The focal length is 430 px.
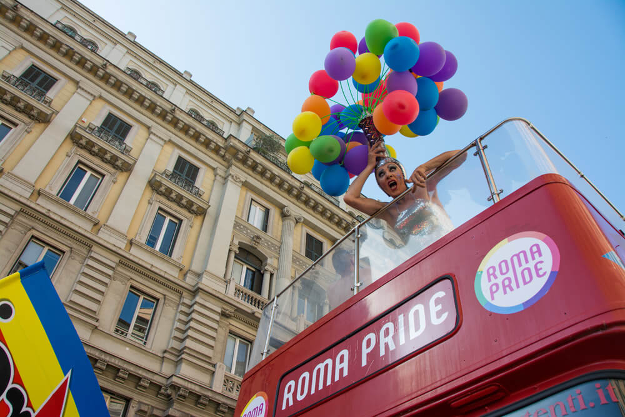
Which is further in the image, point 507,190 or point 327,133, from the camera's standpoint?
point 327,133

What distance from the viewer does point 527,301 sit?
102 inches

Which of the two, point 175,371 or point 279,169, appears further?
point 279,169

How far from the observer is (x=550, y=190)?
116 inches

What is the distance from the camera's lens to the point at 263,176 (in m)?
21.8

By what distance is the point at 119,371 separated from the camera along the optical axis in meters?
12.0

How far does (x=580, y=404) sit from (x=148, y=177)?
17247 millimetres

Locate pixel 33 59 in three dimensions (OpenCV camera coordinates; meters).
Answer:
(-11.19, -5.99, 17.33)

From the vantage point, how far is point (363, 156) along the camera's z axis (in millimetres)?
6109

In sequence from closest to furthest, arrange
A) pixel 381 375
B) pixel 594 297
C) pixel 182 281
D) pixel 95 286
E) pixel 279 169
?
1. pixel 594 297
2. pixel 381 375
3. pixel 95 286
4. pixel 182 281
5. pixel 279 169

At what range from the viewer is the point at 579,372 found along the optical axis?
2.29 meters

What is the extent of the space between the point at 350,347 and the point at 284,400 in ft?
3.21

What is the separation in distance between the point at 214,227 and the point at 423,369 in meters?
15.8

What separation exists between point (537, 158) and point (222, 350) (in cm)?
1340

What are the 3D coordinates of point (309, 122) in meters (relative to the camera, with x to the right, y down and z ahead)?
(-0.05, -1.24, 6.20)

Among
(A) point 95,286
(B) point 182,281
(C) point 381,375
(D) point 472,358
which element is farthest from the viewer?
(B) point 182,281

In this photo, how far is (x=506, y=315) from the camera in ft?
8.74

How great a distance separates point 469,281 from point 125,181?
1604 centimetres

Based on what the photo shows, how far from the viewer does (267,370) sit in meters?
4.90

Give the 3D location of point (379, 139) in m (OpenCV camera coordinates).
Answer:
(0.95, -0.98, 6.16)

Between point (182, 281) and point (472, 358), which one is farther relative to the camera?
point (182, 281)

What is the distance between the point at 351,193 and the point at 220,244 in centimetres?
1294

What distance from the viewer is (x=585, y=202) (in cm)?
305
